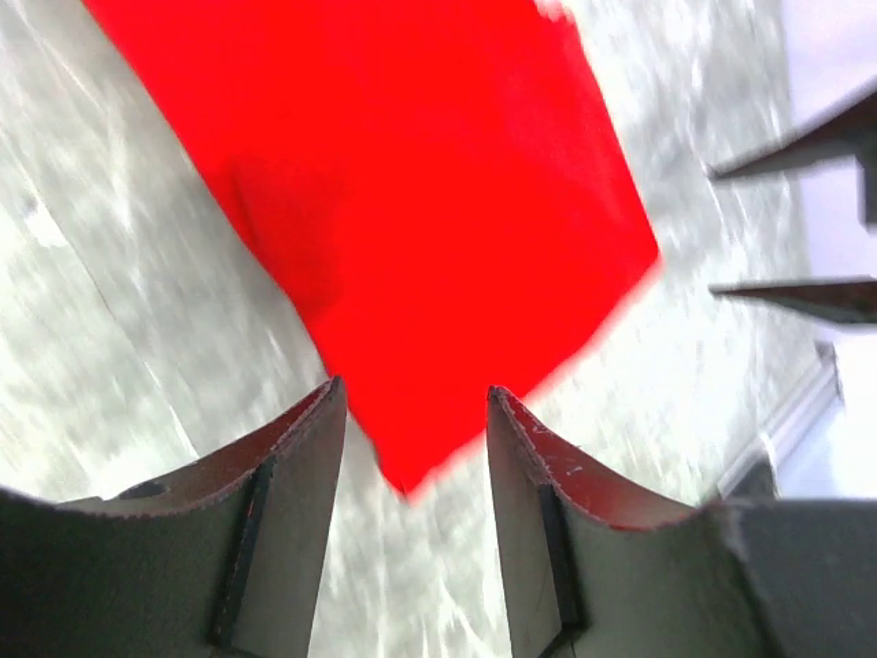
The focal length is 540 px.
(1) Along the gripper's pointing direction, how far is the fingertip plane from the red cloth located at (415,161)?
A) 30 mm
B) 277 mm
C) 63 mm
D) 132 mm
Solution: D)
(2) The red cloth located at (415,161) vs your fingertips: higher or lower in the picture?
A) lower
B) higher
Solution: B)
